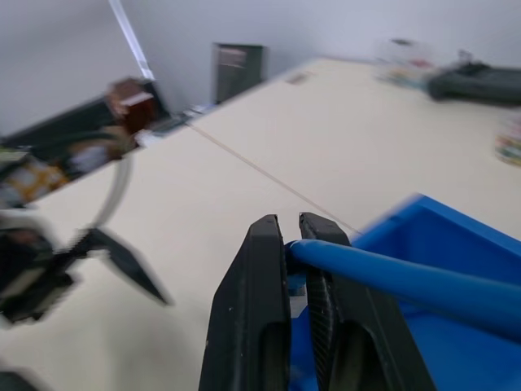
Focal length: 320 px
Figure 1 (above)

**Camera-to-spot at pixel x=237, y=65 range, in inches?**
40.9 inches

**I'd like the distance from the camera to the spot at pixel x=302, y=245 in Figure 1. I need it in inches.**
2.9 inches

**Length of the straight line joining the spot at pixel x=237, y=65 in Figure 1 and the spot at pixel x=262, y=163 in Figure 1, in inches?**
25.6 inches

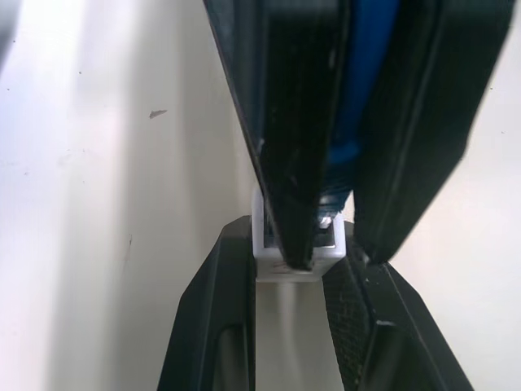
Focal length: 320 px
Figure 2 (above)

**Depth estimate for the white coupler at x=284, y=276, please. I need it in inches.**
3.5 inches

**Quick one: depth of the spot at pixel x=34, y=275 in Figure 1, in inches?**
7.9 inches

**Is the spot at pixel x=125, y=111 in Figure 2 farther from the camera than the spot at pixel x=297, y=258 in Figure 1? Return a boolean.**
true

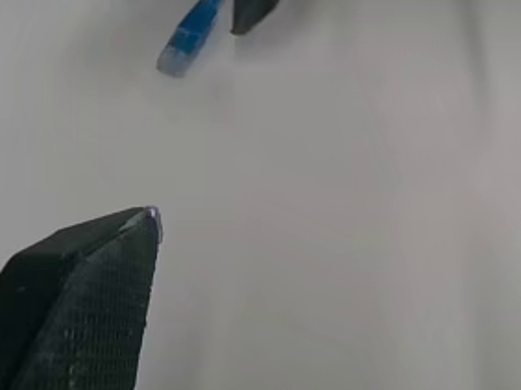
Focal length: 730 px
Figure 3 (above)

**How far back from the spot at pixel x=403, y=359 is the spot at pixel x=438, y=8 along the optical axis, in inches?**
4.7 inches

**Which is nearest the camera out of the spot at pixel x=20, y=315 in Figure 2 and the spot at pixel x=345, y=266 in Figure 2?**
the spot at pixel x=345, y=266 in Figure 2

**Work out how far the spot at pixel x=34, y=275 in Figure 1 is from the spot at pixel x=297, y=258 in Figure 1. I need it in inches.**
7.8 inches

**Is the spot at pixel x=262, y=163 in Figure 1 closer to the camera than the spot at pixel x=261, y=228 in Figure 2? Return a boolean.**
false

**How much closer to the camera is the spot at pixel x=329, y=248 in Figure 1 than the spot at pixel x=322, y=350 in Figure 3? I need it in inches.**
5.8 inches

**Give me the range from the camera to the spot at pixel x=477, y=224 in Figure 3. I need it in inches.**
9.2 inches

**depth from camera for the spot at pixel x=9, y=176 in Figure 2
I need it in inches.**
4.3 inches

